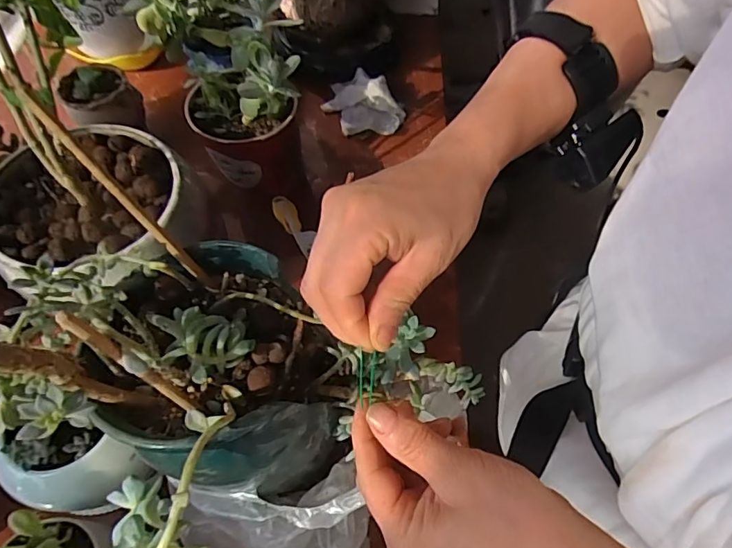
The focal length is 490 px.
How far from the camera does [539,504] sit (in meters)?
0.229

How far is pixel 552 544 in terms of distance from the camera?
0.718ft

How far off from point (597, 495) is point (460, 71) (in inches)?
49.85

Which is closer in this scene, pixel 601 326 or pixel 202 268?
pixel 601 326

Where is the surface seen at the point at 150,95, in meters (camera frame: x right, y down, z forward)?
(-0.315, -0.269, 0.785)

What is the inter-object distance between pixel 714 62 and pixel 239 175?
52.2 cm

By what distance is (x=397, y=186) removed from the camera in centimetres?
24.2

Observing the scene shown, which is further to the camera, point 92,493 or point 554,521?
point 92,493

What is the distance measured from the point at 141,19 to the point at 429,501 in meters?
0.590

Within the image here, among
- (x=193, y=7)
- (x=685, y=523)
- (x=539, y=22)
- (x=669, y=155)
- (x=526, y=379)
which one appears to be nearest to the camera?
(x=685, y=523)

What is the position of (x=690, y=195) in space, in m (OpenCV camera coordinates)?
(0.156, -0.038, 0.213)

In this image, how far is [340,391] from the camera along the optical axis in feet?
1.253

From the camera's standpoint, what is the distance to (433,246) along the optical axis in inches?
9.84

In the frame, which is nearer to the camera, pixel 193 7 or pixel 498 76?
pixel 498 76

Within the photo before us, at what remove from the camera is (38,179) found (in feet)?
1.548

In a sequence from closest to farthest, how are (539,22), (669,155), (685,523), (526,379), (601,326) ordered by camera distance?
(685,523)
(669,155)
(601,326)
(539,22)
(526,379)

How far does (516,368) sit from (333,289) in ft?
0.812

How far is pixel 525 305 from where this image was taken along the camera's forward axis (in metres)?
0.929

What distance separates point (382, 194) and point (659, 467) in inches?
7.20

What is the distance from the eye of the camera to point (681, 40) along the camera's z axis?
294 mm

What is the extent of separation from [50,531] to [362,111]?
0.602 m

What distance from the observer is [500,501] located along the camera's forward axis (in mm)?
227

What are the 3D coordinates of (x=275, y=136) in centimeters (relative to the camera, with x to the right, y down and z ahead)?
(-9.8, -15.7, 57.7)
